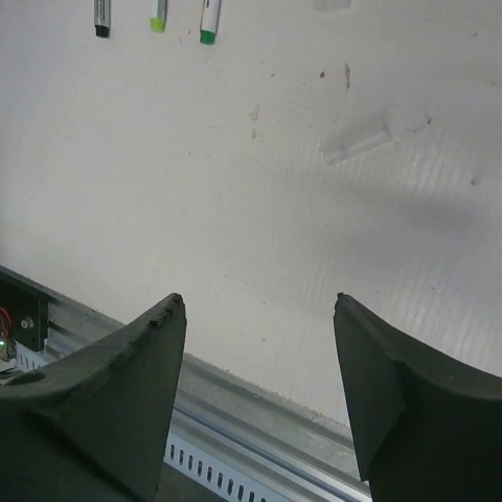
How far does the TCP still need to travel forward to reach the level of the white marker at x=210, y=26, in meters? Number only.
0.216
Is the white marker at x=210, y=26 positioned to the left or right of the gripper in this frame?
left
